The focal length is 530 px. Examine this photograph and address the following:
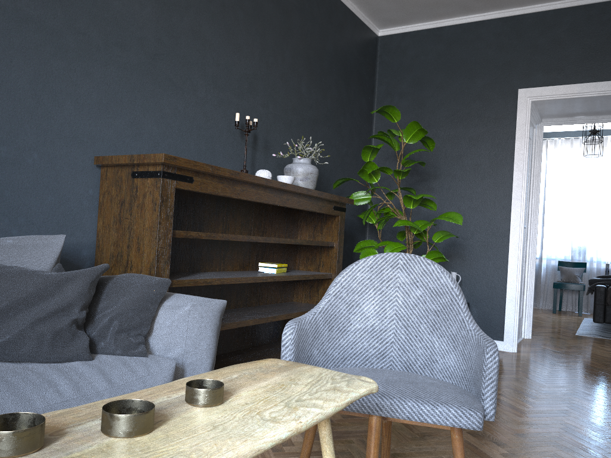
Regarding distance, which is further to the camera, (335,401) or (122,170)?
(122,170)

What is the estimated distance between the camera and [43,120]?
7.49 ft

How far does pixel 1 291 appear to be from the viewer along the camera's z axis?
5.09 ft

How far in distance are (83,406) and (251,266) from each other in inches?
108

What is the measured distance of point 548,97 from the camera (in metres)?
4.49

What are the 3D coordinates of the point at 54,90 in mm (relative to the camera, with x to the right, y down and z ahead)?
(-1101, -646, 2322)

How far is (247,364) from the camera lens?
3.87 feet

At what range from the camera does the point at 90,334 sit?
1713 mm

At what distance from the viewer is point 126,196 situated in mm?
2429

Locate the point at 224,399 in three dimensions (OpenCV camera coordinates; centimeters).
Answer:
(-14, 28, 91)

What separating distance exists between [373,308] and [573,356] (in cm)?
345

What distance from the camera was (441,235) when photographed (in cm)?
392

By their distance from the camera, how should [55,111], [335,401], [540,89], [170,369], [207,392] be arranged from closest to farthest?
[207,392] → [335,401] → [170,369] → [55,111] → [540,89]

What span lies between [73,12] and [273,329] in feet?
7.78

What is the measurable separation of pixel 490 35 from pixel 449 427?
416cm

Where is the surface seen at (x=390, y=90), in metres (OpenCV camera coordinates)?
(0.84, -1.45, 5.23)

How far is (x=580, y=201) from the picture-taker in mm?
8415

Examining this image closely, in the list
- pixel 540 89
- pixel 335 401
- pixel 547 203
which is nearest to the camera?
pixel 335 401

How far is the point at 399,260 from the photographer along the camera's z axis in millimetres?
1885

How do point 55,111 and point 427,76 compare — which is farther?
point 427,76

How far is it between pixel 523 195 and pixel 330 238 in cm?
184

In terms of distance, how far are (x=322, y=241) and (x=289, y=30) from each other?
1.59 meters
